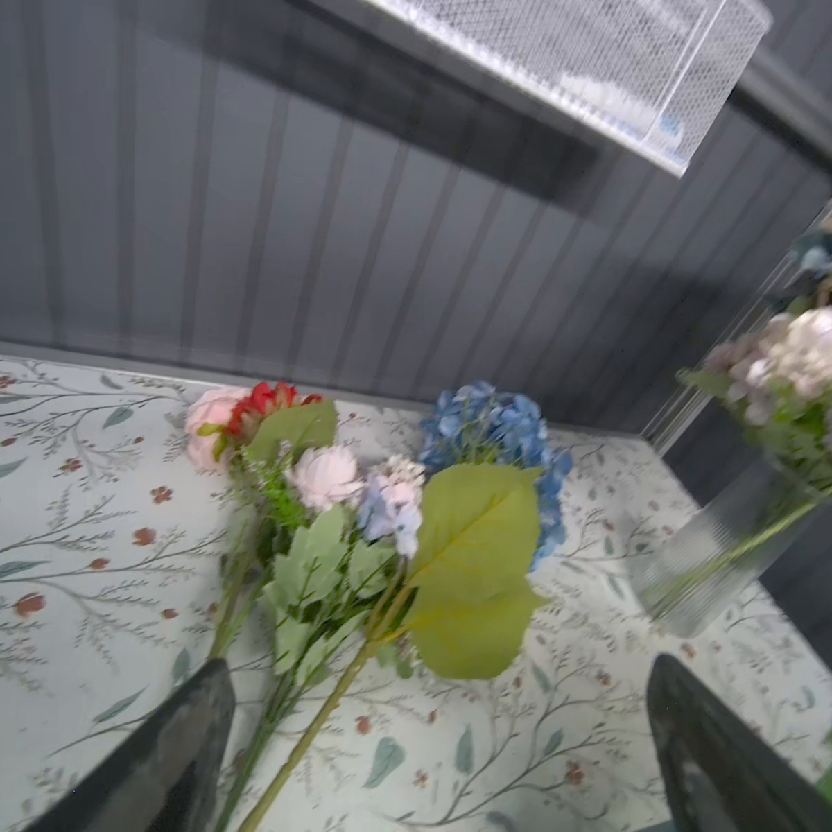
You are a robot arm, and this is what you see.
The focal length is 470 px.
How far to the side of the end effector does the loose flowers at pixel <341, 518> lie? Give it in cm. Digits only. Count right as positive.
-6.4
Tell me whether the jaws would still fall short of the loose flowers at pixel <341, 518> once pushed 30 cm along their axis.
No.
